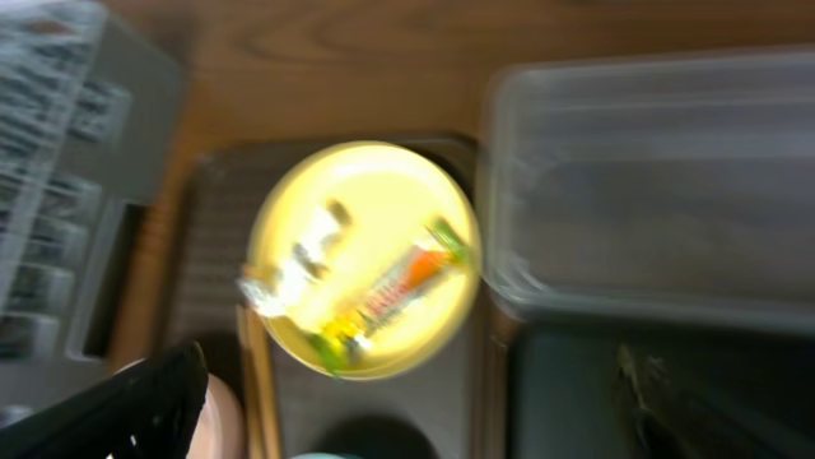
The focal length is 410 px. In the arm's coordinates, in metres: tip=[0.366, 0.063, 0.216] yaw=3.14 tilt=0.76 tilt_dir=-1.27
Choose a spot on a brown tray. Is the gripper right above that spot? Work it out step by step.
Brown tray: at (431, 397)
Going straight down, the gripper lands at: (486, 360)
Error right in the image ≈ -0.042 m
Error up in the image ≈ -0.026 m
Image right, in the arm's axes = (cos(yaw), sin(yaw)) = (cos(3.14), sin(3.14)) = (-1.000, 0.002)
Image up, in the arm's axes = (-sin(yaw), cos(yaw)) = (-0.002, -1.000)
Move = error right · image right + error up · image up = -0.042 · (-1.000, 0.002) + (-0.026) · (-0.002, -1.000) = (0.042, 0.026) m
New position = tip + move = (0.366, 0.063) + (0.042, 0.026) = (0.408, 0.089) m
Length of the move = √(0.042² + 0.026²) = 0.049 m
Lined up (within 0.02 m)? 0.049 ≥ 0.02, so no
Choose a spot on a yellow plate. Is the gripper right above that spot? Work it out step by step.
Yellow plate: at (395, 190)
Going straight down, the gripper lands at: (486, 360)
Error right in the image ≈ -0.068 m
Error up in the image ≈ 0.135 m
Image right, in the arm's axes = (cos(yaw), sin(yaw)) = (cos(3.14), sin(3.14)) = (-1.000, 0.002)
Image up, in the arm's axes = (-sin(yaw), cos(yaw)) = (-0.002, -1.000)
Move = error right · image right + error up · image up = -0.068 · (-1.000, 0.002) + 0.135 · (-0.002, -1.000) = (0.068, -0.135) m
New position = tip + move = (0.366, 0.063) + (0.068, -0.135) = (0.434, -0.072) m
Length of the move = √(0.068² + (-0.135)²) = 0.151 m
Lined up (within 0.02 m)? 0.151 ≥ 0.02, so no
